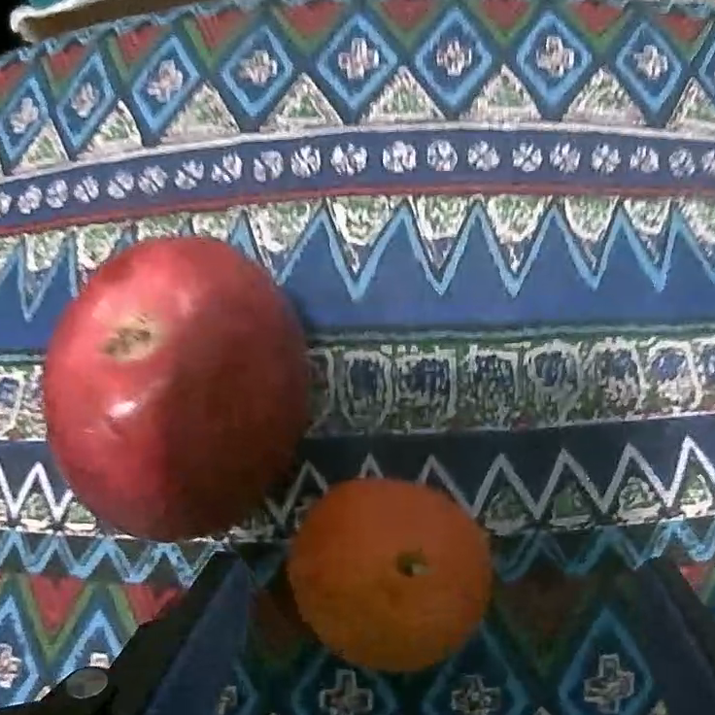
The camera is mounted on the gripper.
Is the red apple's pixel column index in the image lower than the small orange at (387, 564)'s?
yes

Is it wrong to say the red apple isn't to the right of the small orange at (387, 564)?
no

